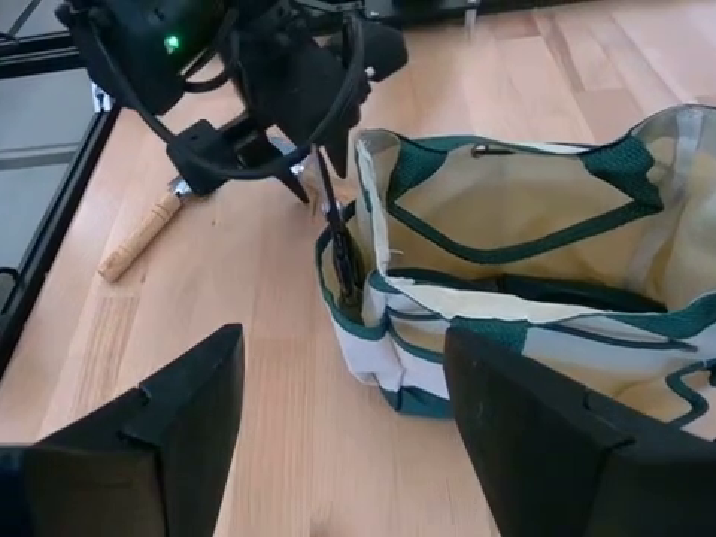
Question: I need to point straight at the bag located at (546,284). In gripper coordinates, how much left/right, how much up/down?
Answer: Right by 14.1 centimeters, down by 6.2 centimeters.

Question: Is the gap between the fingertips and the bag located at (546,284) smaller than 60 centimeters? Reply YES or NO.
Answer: YES.

